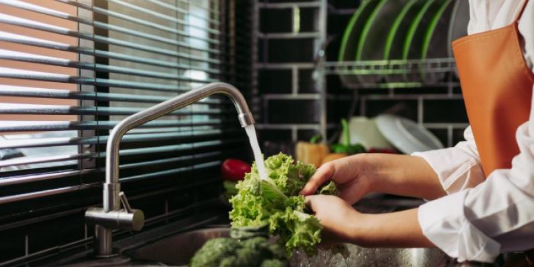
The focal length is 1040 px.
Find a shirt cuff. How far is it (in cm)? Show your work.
Position in the image: (455, 230)
Endpoints: (424, 203), (492, 261)
Size in pixels = √((492 - 424)² + (261 - 203)²) = 89 px
Physical size ≈ 14.0 cm
Depth = focal length · physical size / size in pixels = 1040 · 14.0 / 89 = 163.6 cm
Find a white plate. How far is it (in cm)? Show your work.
Position in the image: (407, 134)
Endpoints: (376, 121), (442, 147)
Size in pixels = √((442 - 376)² + (147 - 121)²) = 71 px
Physical size ≈ 19.2 cm
Depth = focal length · physical size / size in pixels = 1040 · 19.2 / 71 = 281.2 cm
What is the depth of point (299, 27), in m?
2.894
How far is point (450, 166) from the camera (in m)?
1.971
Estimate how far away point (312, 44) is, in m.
2.885
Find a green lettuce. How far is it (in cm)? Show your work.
Position in the image: (279, 207)
Endpoints: (251, 170), (316, 243)
Size in pixels = √((316 - 251)² + (243 - 170)²) = 98 px
Physical size ≈ 16.4 cm
Depth = focal length · physical size / size in pixels = 1040 · 16.4 / 98 = 174.0 cm
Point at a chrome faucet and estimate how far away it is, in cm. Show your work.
Position in the image: (112, 181)
Endpoints: (95, 255), (212, 83)
Size in pixels = √((212 - 95)² + (255 - 83)²) = 208 px
Physical size ≈ 35.9 cm
Depth = focal length · physical size / size in pixels = 1040 · 35.9 / 208 = 179.5 cm
